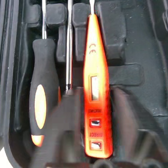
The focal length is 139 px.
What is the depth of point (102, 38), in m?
0.106
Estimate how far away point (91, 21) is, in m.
0.107
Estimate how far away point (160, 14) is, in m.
0.114
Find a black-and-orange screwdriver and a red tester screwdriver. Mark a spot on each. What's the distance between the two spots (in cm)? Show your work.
Black-and-orange screwdriver: at (41, 88), depth ≈ 9.8 cm
Red tester screwdriver: at (96, 88), depth ≈ 9.2 cm
Offset in the image plane ≈ 3.8 cm
Depth offset = 9.8 - 9.2 = 0.6 cm
Straight-line distance = √(offset in the image plane² + depth offset²) = √(3.8² + 0.6²) = 3.8 cm
